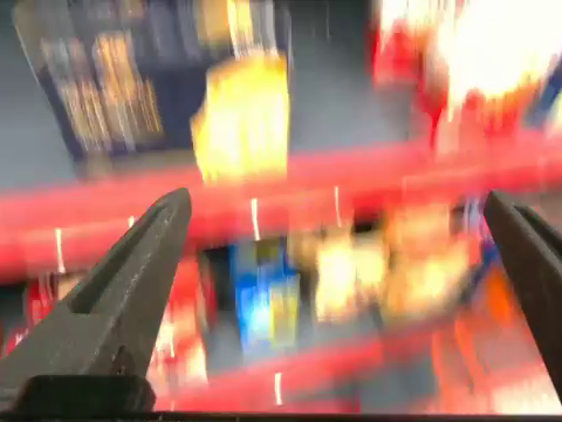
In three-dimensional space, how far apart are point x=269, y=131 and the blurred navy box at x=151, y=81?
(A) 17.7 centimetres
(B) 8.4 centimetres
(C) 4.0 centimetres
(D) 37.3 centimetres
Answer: B
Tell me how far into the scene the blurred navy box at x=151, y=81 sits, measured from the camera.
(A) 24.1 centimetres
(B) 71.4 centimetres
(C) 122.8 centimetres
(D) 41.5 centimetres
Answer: A
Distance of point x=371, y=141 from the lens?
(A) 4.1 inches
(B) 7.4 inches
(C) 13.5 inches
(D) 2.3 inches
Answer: C
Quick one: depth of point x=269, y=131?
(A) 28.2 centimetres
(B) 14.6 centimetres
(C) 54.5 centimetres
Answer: A
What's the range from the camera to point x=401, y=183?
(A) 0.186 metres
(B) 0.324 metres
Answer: B
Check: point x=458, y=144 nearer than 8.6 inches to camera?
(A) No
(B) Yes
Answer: A
